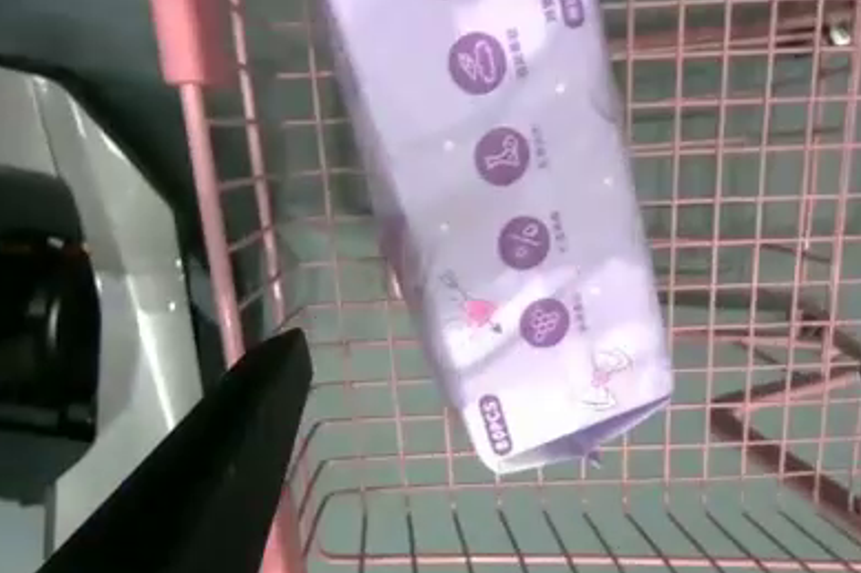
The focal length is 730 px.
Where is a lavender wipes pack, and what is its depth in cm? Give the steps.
Location: (472, 58)
Endpoints: (381, 236), (631, 184)
Apparent size = √((631 - 381)² + (236 - 184)²) = 255 px
Real size ≈ 9.4 cm
Depth = focal length × real size / apparent size = 730 × 9.4 / 255 = 26.9 cm
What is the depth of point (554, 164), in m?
0.259
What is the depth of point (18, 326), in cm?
72.4
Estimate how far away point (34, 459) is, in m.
0.787
